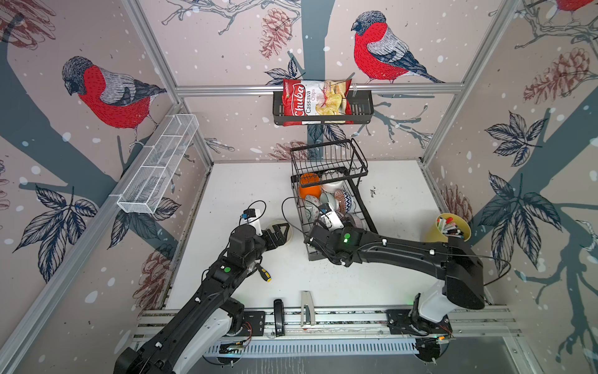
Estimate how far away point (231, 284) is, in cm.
55.6
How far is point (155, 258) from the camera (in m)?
0.848
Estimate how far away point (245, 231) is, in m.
0.617
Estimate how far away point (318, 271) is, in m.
0.863
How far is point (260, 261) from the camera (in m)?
0.698
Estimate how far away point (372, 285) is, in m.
0.842
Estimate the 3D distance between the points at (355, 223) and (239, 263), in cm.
44.7
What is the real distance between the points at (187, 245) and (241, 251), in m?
0.470
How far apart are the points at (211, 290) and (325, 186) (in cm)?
65.3
